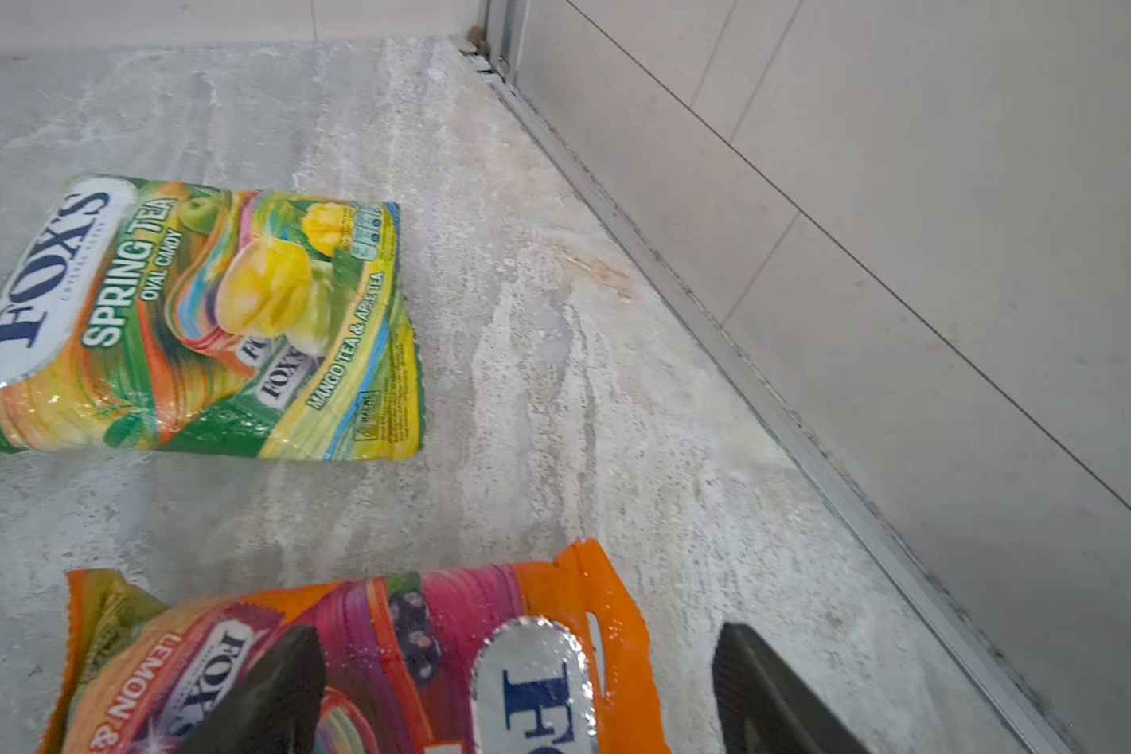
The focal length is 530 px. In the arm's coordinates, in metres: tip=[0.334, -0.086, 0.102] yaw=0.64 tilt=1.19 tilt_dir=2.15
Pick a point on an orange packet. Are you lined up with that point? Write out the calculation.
Orange packet: at (420, 629)
Going straight down, the gripper lands at: (466, 730)
Error right in the image: about -0.015 m
Error up in the image: about 0.024 m
Image right, in the arm's axes = (cos(yaw), sin(yaw)) = (cos(0.64), sin(0.64)) = (0.802, 0.597)
Image up, in the arm's axes = (-sin(yaw), cos(yaw)) = (-0.597, 0.802)
Move = error right * image right + error up * image up = -0.015 * (0.802, 0.597) + 0.024 * (-0.597, 0.802) = (-0.026, 0.010) m
Goal = tip + move = (0.334, -0.086) + (-0.026, 0.010) = (0.308, -0.076) m
Length of the move = sqrt((-0.026)^2 + 0.010^2) = 0.028 m
Lined up (within 0.02 m)? 0.028 >= 0.02, so no
